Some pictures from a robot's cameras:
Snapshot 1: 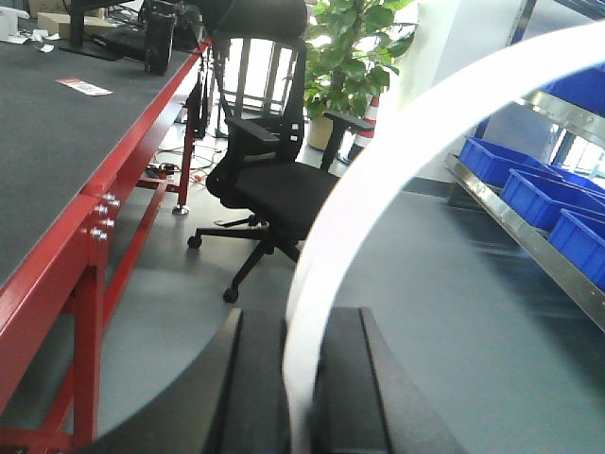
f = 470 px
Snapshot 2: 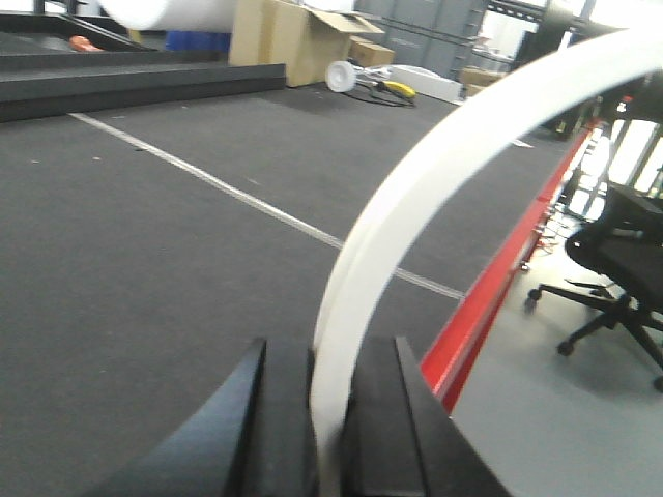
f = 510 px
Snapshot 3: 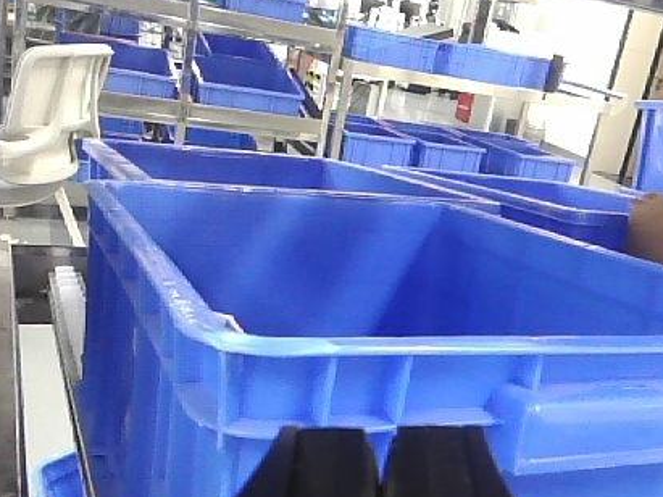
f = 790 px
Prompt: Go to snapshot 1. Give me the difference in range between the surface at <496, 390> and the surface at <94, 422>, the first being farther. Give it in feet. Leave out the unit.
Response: 2.1

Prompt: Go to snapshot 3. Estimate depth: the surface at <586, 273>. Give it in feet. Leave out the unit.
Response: 1.8

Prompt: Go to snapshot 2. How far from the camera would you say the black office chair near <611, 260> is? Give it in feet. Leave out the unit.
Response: 6.8

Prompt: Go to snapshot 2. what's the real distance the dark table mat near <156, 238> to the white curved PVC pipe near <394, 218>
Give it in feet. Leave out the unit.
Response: 2.2

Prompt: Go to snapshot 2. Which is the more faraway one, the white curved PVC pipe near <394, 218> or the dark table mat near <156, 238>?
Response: dark table mat

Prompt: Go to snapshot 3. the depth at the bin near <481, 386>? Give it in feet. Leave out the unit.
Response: 0.9

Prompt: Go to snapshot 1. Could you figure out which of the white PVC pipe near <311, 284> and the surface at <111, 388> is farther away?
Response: surface at <111, 388>

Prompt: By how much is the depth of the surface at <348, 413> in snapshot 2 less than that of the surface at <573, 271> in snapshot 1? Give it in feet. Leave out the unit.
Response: 5.5

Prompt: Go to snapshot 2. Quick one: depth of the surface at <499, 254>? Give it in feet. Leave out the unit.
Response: 3.1

